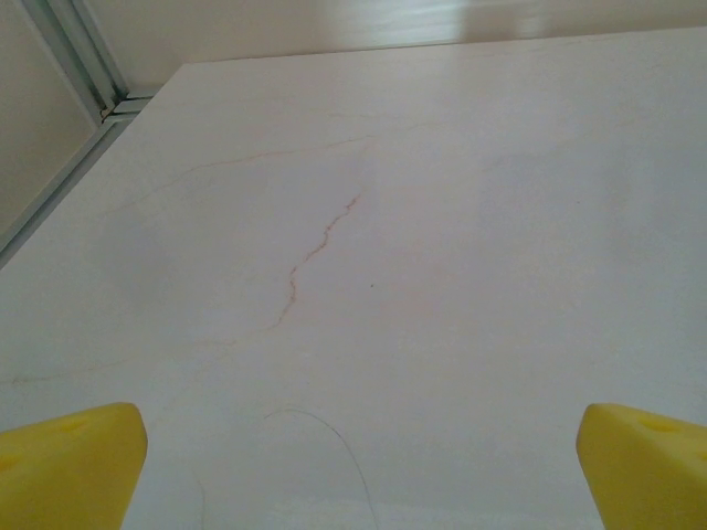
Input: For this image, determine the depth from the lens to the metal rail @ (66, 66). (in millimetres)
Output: 410 mm.
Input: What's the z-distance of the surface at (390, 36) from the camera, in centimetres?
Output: 40.5 cm.
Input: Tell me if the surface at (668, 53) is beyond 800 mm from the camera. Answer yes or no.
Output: No.
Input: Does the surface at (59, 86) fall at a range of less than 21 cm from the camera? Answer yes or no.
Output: No.
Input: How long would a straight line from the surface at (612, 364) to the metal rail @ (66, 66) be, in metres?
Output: 0.501 m.
